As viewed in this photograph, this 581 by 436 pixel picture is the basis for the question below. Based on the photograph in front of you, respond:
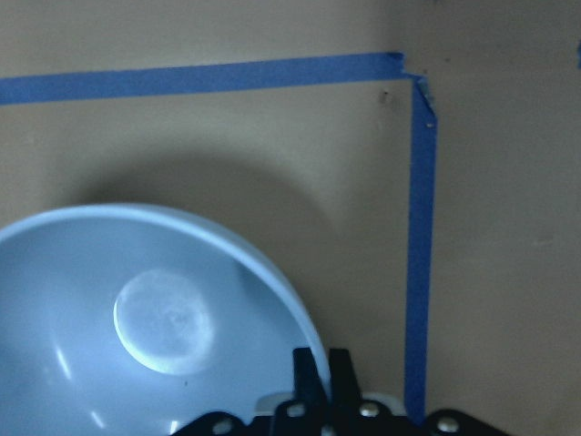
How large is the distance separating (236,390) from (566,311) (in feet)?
0.481

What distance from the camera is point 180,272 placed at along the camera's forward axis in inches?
6.68

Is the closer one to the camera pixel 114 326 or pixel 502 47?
pixel 502 47

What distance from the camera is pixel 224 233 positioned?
0.540 feet

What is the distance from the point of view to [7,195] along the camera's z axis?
0.579 ft

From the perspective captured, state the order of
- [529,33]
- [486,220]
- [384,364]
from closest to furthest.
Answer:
[529,33]
[486,220]
[384,364]

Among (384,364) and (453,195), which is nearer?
(453,195)

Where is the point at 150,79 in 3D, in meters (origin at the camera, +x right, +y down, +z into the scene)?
(-0.053, -0.053, 0.161)

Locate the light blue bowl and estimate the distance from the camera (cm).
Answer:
[137, 309], 17.8 cm

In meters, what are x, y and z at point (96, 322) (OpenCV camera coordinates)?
(-0.081, 0.044, 0.176)

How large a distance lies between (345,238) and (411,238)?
0.027 m

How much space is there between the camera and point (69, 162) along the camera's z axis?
0.171 m

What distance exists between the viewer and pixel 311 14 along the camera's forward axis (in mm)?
151

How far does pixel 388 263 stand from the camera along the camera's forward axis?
0.178 m

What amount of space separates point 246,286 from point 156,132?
0.071 m

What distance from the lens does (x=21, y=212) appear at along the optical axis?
0.179m

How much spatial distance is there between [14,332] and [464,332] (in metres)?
0.182

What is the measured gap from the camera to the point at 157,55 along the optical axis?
0.158 meters
